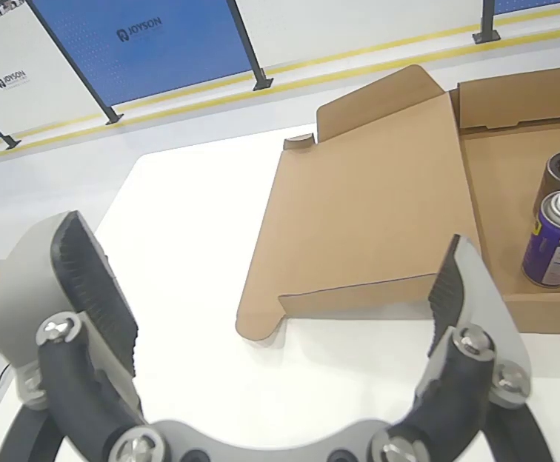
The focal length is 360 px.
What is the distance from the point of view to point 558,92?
0.439 metres

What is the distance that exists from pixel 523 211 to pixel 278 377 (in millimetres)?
330

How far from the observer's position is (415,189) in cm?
40.5

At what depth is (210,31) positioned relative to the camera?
244.0cm

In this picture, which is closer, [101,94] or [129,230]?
[129,230]

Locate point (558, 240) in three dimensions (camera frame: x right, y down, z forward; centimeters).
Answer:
(23.2, 0.8, 29.4)

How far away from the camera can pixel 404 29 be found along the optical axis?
7.341 ft

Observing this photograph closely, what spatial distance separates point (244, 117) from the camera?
95.22 inches

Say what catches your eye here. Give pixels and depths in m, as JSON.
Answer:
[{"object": "spray can", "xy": [559, 242], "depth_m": 0.294}]

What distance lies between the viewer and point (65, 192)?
2.604 m

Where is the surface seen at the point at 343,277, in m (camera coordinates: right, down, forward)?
(0.068, 0.050, 0.386)

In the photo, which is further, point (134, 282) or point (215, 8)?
point (215, 8)

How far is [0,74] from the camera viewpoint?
3077 millimetres

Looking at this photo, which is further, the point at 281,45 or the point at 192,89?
the point at 192,89

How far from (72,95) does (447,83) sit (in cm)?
312.9

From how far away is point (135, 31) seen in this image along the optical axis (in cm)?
252.5

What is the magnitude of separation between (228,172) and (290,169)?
4.91 inches

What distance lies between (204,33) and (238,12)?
0.309 metres
